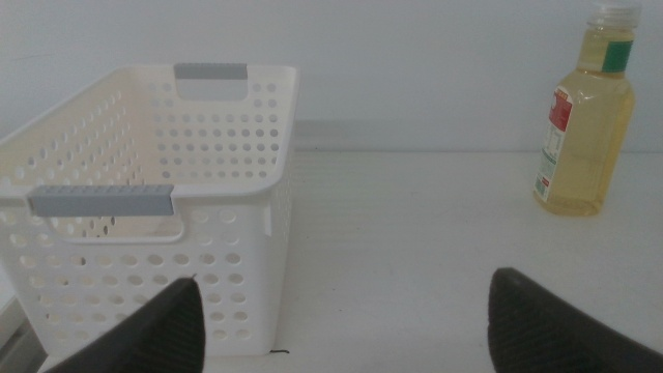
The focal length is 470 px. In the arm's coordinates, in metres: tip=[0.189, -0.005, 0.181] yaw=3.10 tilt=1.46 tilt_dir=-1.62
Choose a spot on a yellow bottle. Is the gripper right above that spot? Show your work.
Yellow bottle: pixel (585, 124)
Spot straight below the gripper: below the picture
Error right in the picture ≈ 0.234 m
Error up in the picture ≈ 0.316 m
Picture right, in the arm's axes = (cos(yaw), sin(yaw)) = (cos(3.10), sin(3.10)) = (-0.999, 0.042)
Picture up, in the arm's axes = (-sin(yaw), cos(yaw)) = (-0.042, -0.999)
Move = error right × picture right + error up × picture up = 0.234 × (-0.999, 0.042) + 0.316 × (-0.042, -0.999) = (-0.247, -0.306) m
Goal = tip + move = (0.189, -0.005) + (-0.247, -0.306) = (-0.058, -0.311) m
Length of the move = √((-0.247)² + (-0.306)²) = 0.393 m
Lined up (within 0.02 m)? 0.393 ≥ 0.02, so no
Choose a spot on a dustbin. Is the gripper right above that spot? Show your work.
Dustbin: pixel (156, 197)
Spot straight below the gripper: below the picture
Error right in the picture ≈ -0.092 m
Error up in the picture ≈ 0.118 m
Picture right, in the arm's axes = (cos(yaw), sin(yaw)) = (cos(3.10), sin(3.10)) = (-0.999, 0.042)
Picture up, in the arm's axes = (-sin(yaw), cos(yaw)) = (-0.042, -0.999)
Move = error right × picture right + error up × picture up = -0.092 × (-0.999, 0.042) + 0.118 × (-0.042, -0.999) = (0.087, -0.122) m
Goal = tip + move = (0.189, -0.005) + (0.087, -0.122) = (0.276, -0.127) m
Length of the move = √(0.087² + (-0.122)²) = 0.150 m
Lined up (within 0.02 m)? 0.150 ≥ 0.02, so no
